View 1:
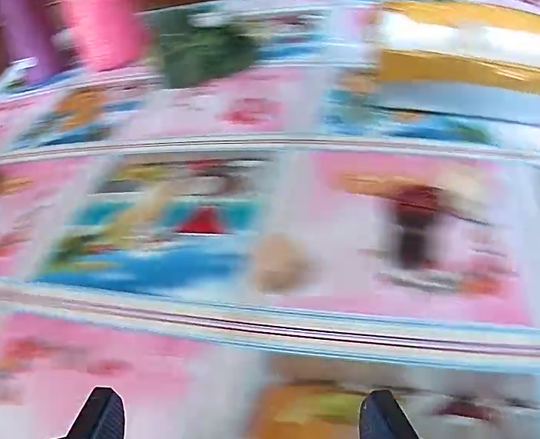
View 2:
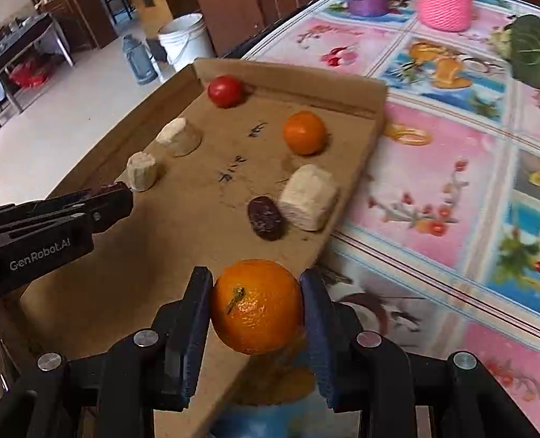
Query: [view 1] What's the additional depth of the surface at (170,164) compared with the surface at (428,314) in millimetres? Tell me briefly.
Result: That's about 120 mm.
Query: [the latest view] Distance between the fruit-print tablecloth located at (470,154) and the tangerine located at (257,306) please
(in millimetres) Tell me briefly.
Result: It comes to 203 mm.
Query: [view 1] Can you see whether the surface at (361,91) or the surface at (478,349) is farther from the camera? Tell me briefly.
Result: Farther: the surface at (361,91)
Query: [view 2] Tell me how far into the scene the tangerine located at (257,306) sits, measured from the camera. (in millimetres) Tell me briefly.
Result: It's about 106 mm away.
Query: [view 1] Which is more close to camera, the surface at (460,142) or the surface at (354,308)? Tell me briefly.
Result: The nearer one is the surface at (354,308).
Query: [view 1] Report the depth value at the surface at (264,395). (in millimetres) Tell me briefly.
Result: Approximately 179 mm.
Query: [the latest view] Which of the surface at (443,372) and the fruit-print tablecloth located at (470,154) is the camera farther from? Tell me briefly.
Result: That's the fruit-print tablecloth located at (470,154).
